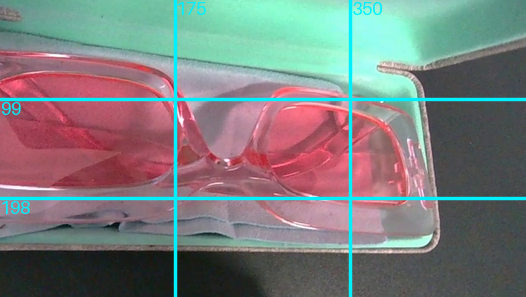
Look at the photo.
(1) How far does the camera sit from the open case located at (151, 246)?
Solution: 0.101 meters
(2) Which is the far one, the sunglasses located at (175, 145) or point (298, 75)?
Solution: Point (298, 75)
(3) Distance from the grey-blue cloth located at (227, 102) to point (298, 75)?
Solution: 0.027 meters
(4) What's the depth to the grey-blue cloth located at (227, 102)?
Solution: 0.110 meters
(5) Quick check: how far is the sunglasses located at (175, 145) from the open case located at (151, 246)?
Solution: 0.030 meters
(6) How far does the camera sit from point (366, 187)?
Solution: 0.117 meters
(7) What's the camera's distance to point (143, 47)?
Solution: 0.104 meters
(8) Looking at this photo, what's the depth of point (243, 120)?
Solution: 0.109 meters
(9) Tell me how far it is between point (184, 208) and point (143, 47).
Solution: 0.049 meters
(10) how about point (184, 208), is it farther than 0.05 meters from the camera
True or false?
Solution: True
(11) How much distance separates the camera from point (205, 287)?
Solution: 0.116 meters
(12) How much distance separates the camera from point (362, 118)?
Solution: 0.120 meters
